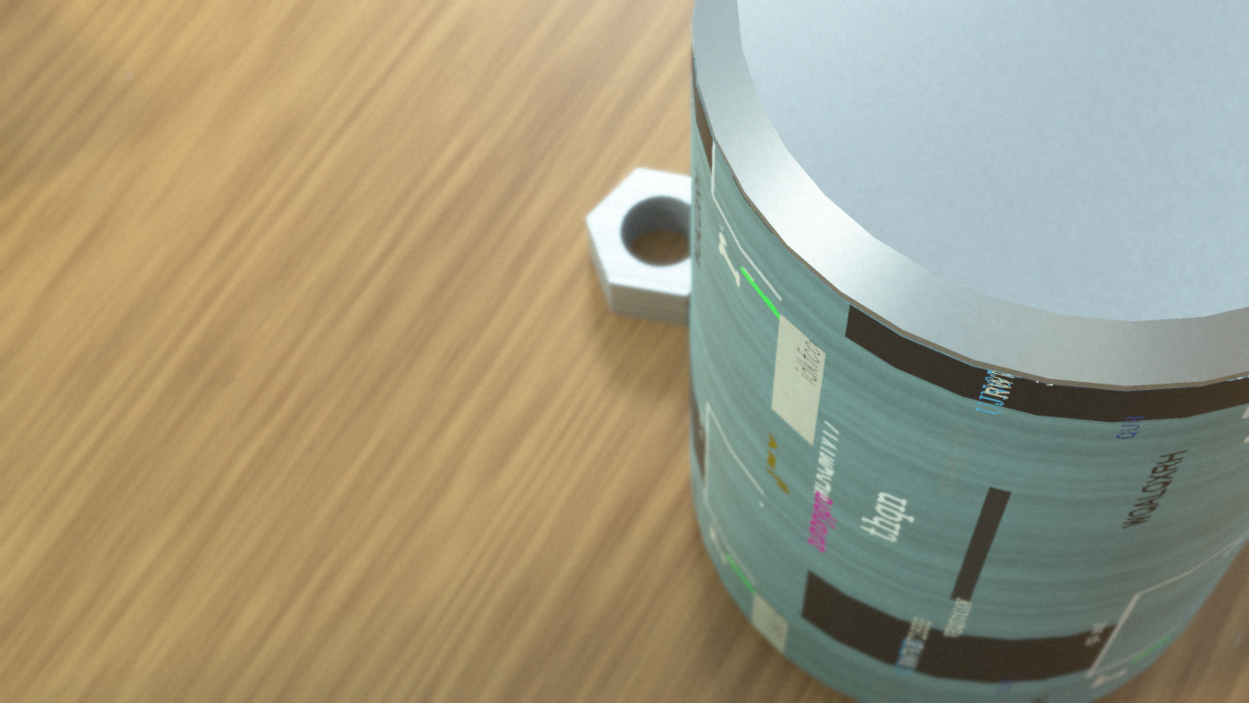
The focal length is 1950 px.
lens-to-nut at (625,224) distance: 287 mm
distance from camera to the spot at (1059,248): 165 mm
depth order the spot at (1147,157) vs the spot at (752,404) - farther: the spot at (752,404)
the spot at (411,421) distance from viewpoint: 281 mm
